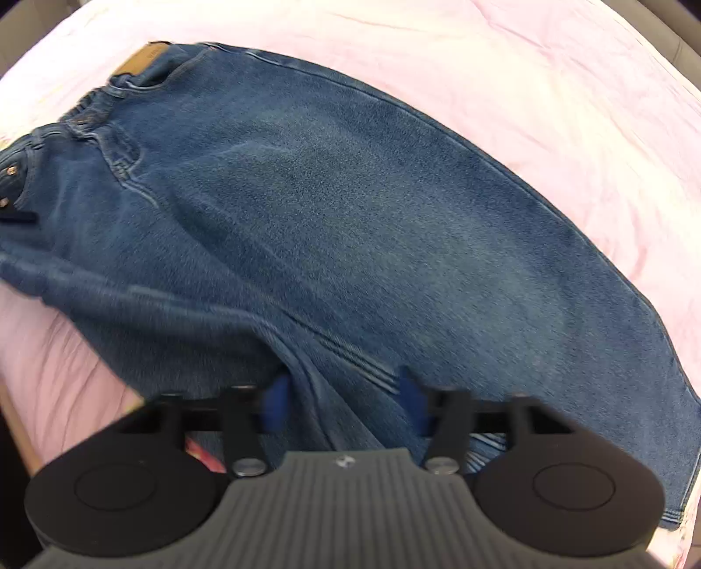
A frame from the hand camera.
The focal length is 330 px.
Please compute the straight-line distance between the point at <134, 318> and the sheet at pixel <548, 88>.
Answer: They're about 54.4cm apart.
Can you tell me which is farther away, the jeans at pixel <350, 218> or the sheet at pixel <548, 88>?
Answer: Farther: the sheet
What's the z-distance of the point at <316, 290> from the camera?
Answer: Approximately 21.5cm.
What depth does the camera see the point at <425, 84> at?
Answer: I'd say 30.6cm.
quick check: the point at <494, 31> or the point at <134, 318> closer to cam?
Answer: The point at <134, 318> is closest.
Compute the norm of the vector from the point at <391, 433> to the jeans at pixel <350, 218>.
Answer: They're about 14.8cm apart.
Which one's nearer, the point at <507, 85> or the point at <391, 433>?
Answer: Going with the point at <391, 433>.
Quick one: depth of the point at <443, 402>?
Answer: Roughly 9.0cm from the viewpoint.
